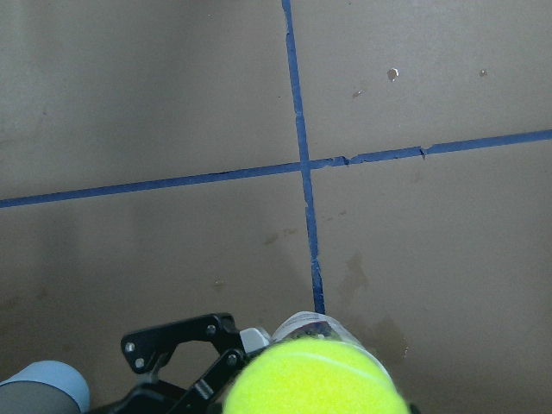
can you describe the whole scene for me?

a bright yellow-green ball is close to the camera at the bottom, next to a black mechanical gripper. behind them is a dull greyish-brown surface with blue lines crossing it and a few wet-looking spots. part of a rounded pale blue and grey object shows in the bottom left corner.

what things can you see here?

tennis ball, black gripper, blue tape, pale blue and grey round object

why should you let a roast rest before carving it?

resting helps the meat hold on to its juices when you cut it.

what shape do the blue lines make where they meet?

a cross

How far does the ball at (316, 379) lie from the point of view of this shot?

15.9 centimetres

